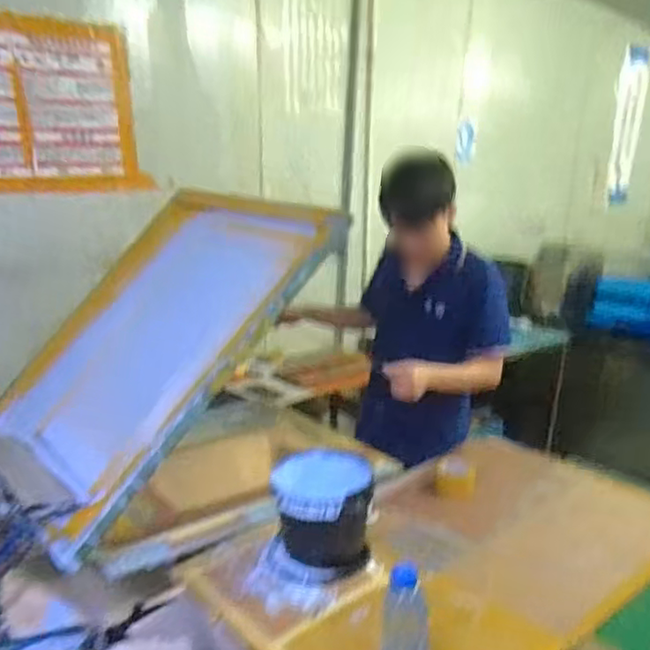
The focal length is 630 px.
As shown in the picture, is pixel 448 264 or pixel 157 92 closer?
pixel 448 264

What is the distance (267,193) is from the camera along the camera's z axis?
281.6 cm

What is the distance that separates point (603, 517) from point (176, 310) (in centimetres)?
124.8

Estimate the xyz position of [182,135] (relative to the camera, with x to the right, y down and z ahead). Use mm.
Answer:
(-534, -685, 2570)

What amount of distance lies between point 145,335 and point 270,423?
1.851 ft

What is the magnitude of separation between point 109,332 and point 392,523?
36.69 inches

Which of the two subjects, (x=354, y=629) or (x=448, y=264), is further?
(x=448, y=264)

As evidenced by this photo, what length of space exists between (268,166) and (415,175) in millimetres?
1210

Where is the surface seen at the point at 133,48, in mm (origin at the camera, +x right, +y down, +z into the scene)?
(-648, -910, 2383)

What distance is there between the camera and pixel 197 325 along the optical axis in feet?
6.11

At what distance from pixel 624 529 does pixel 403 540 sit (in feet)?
1.62

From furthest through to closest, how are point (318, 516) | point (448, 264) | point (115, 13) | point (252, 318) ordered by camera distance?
point (115, 13), point (448, 264), point (252, 318), point (318, 516)

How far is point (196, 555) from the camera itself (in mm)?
1296

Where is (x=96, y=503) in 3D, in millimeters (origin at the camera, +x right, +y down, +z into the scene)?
(-459, 364, 1241)

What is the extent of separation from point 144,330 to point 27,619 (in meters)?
0.79

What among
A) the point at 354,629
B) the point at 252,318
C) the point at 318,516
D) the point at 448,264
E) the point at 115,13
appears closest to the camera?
the point at 354,629

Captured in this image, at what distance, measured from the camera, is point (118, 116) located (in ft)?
7.82

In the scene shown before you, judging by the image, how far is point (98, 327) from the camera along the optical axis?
178.8 cm

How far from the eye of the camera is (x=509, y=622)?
103.1cm

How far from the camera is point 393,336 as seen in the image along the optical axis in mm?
1946

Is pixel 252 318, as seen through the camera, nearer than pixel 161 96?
Yes

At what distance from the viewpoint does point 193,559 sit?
4.140 feet

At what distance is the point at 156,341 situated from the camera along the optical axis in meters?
1.78
